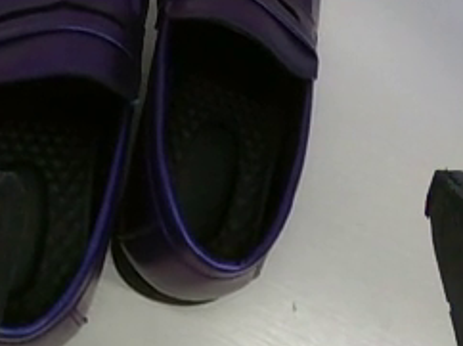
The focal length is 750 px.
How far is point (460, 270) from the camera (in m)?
0.133
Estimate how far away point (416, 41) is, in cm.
49.2
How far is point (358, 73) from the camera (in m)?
0.474
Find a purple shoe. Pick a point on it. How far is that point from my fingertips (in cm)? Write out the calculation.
Where the fingertips would meet: pixel (224, 186), depth ≈ 14.9 cm
Purple shoe: pixel (230, 94), depth ≈ 41.5 cm
Forward = object depth − fingertip depth = 41.5 − 14.9 = 26.6 cm
Right of the fingertips ≈ -0.7 cm
Down from the fingertips ≈ -2.2 cm
Straight-line distance = √(forward² + right² + down²) = √(26.6² + (-0.7)² + (-2.2)²) = 26.7 cm
